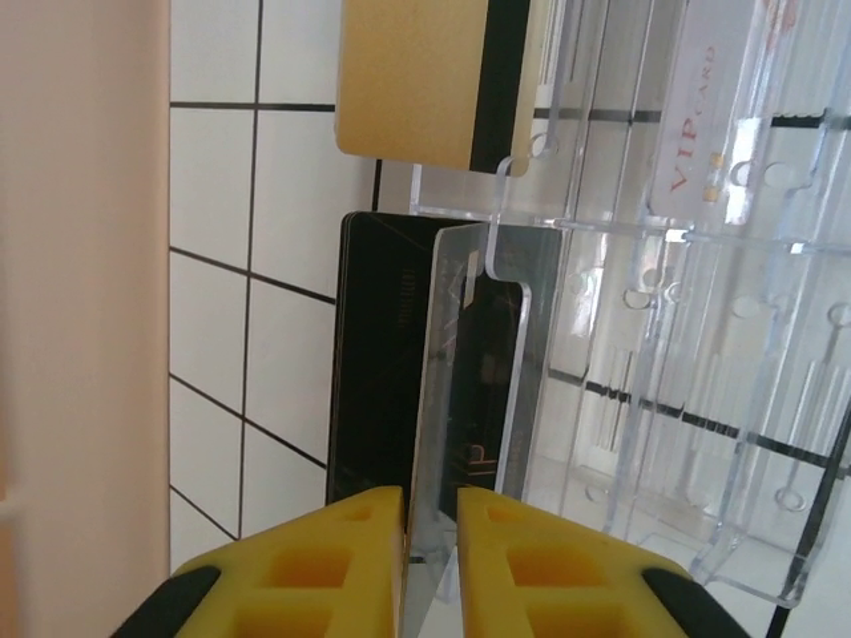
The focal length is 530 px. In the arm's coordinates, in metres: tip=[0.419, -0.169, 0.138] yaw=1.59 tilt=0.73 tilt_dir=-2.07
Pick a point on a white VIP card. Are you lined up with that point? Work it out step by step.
White VIP card: pixel (705, 120)
Where the gripper would land, going straight down: (639, 381)
Offset right in the image ≈ 0.017 m
Offset up in the image ≈ 0.090 m
Image right, in the arm's axes = (cos(yaw), sin(yaw)) = (cos(1.59), sin(1.59)) = (-0.019, 1.000)
Image up, in the arm's axes = (-sin(yaw), cos(yaw)) = (-1.000, -0.019)
Move = offset right × image right + offset up × image up = 0.017 × (-0.019, 1.000) + 0.090 × (-1.000, -0.019) = (-0.090, 0.015) m
Target = tip + move = (0.419, -0.169) + (-0.090, 0.015) = (0.329, -0.154) m
Distance to move = √((-0.090)² + 0.015²) = 0.091 m
Lined up (within 0.02 m)? 0.091 ≥ 0.02, so no
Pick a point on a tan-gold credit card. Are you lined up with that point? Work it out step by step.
Tan-gold credit card: pixel (414, 80)
Where the gripper would land, going straight down: (639, 381)
Offset right in the image ≈ -0.019 m
Offset up in the image ≈ 0.082 m
Image right, in the arm's axes = (cos(yaw), sin(yaw)) = (cos(1.59), sin(1.59)) = (-0.019, 1.000)
Image up, in the arm's axes = (-sin(yaw), cos(yaw)) = (-1.000, -0.019)
Move = offset right × image right + offset up × image up = -0.019 × (-0.019, 1.000) + 0.082 × (-1.000, -0.019) = (-0.082, -0.021) m
Target = tip + move = (0.419, -0.169) + (-0.082, -0.021) = (0.337, -0.190) m
Distance to move = √((-0.082)² + (-0.021)²) = 0.085 m
Lined up (within 0.02 m)? 0.085 ≥ 0.02, so no
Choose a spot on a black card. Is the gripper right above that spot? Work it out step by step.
Black card: pixel (379, 374)
Where the gripper would land, going straight down: (639, 381)
Offset right in the image ≈ -0.029 m
Offset up in the image ≈ 0.018 m
Image right, in the arm's axes = (cos(yaw), sin(yaw)) = (cos(1.59), sin(1.59)) = (-0.019, 1.000)
Image up, in the arm's axes = (-sin(yaw), cos(yaw)) = (-1.000, -0.019)
Move = offset right × image right + offset up × image up = -0.029 × (-0.019, 1.000) + 0.018 × (-1.000, -0.019) = (-0.017, -0.029) m
Target = tip + move = (0.419, -0.169) + (-0.017, -0.029) = (0.402, -0.198) m
Distance to move = √((-0.017)² + (-0.029)²) = 0.034 m
Lined up (within 0.02 m)? 0.034 ≥ 0.02, so no
